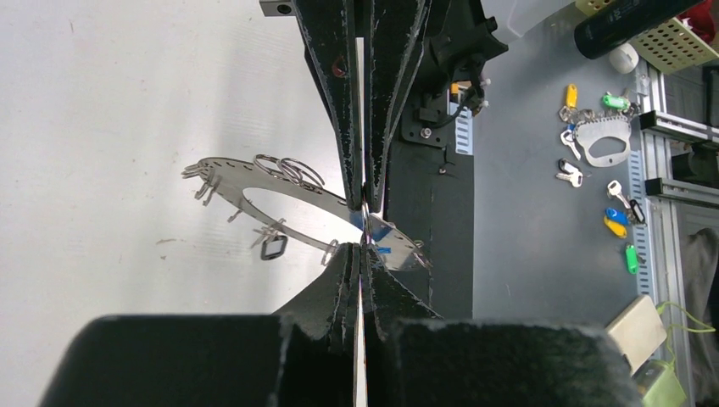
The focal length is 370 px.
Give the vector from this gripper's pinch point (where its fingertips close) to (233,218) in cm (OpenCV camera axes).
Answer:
(-13.5, -0.6, 23.5)

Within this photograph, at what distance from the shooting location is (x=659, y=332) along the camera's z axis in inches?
23.46

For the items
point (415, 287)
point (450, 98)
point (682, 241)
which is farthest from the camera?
point (682, 241)

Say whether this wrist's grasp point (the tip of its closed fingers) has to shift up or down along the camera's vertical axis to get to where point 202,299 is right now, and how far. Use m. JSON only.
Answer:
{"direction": "down", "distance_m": 0.075}

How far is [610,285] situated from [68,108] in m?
0.755

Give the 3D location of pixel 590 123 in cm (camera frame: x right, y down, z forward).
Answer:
(38.5, -14.2, 62.0)

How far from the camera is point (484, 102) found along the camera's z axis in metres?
0.536

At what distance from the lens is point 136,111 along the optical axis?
37.2cm

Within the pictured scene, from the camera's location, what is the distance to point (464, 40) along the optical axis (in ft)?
1.263

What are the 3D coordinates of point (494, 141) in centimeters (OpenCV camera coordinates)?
(19.2, -9.7, 54.0)

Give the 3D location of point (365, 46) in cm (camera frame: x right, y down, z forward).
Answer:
(0.0, -5.0, 11.5)

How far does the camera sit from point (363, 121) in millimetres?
131

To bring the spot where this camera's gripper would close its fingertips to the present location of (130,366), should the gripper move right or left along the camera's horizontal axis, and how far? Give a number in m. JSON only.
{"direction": "left", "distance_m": 0.018}

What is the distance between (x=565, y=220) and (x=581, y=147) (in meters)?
0.131

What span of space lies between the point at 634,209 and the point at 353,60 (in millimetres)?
696

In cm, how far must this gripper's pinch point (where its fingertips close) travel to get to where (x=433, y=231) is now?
34.0

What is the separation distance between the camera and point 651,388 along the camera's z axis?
549 mm

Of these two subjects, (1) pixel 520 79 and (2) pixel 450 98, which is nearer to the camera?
(2) pixel 450 98

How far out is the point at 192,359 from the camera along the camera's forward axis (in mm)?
31

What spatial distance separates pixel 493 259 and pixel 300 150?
29.9 cm

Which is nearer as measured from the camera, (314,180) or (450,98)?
(314,180)

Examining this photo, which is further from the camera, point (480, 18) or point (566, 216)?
point (566, 216)

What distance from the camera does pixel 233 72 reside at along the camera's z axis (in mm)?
414

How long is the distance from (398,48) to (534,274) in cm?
50.2

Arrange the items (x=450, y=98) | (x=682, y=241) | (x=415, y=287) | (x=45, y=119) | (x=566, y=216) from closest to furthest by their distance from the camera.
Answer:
(x=45, y=119) → (x=415, y=287) → (x=450, y=98) → (x=566, y=216) → (x=682, y=241)

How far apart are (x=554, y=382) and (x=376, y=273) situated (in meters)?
0.077

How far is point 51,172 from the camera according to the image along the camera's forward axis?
338 mm
